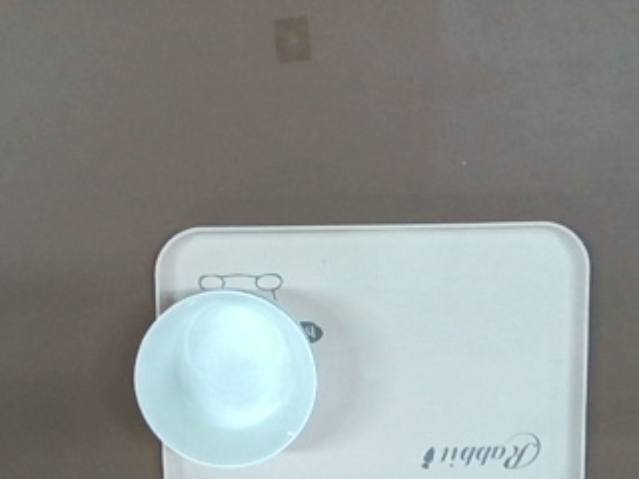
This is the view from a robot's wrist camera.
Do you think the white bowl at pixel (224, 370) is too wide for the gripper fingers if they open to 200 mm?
no
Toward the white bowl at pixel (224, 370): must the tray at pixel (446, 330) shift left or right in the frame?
left
